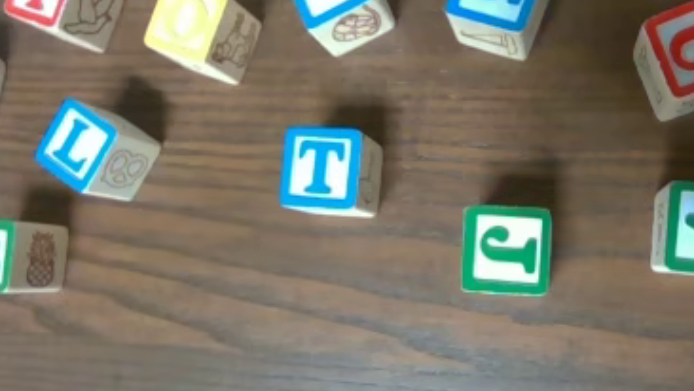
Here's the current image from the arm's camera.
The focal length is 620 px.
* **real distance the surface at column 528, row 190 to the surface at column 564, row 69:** 0.050 m
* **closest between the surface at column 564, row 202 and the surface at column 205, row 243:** the surface at column 564, row 202
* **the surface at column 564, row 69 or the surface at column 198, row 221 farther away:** the surface at column 198, row 221
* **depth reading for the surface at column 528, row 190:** 0.236 m
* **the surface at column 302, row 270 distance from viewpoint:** 0.263 m
